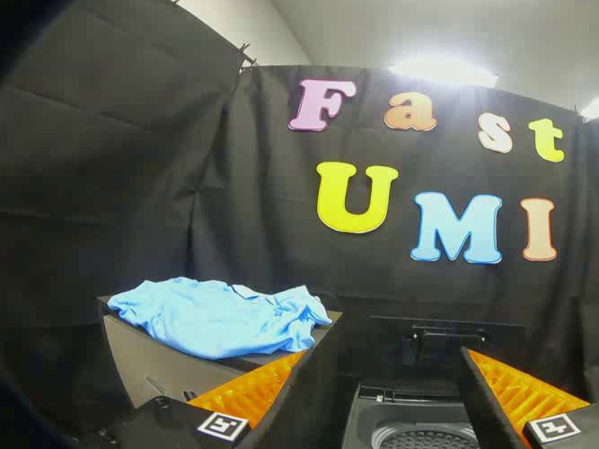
point [354, 72] depth value: 1279 millimetres.
point [450, 55] distance from viewpoint: 2085 millimetres.
viewer distance to the crumpled light-blue garment at pixel [218, 318]: 430 millimetres.
the grey cabinet at pixel [171, 370] or point [517, 60] farther away: Point [517, 60].
point [468, 175] distance from viewpoint: 1037 millimetres.
point [290, 52] depth value: 2190 millimetres.
